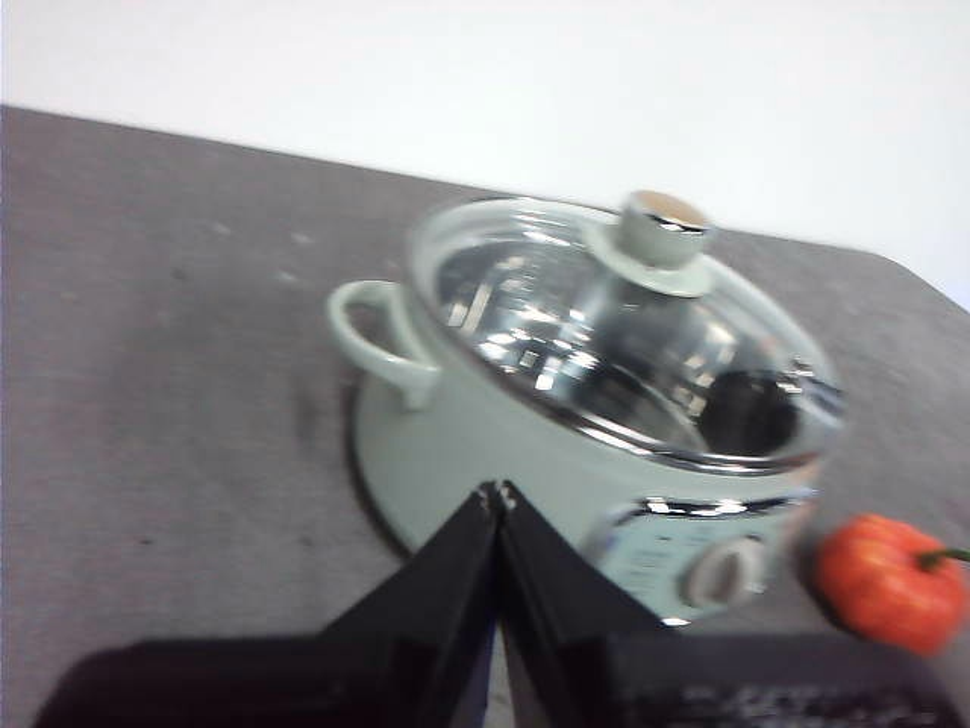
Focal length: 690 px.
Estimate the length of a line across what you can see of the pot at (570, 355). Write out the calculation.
Actual size ≈ 23.0 cm
Edge pixels: (329, 311), (825, 454)
Apparent size = √((825 - 329)² + (454 - 311)²) = 516 px
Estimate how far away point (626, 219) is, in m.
0.331
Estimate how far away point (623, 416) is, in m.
0.471
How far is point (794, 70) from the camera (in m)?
0.880
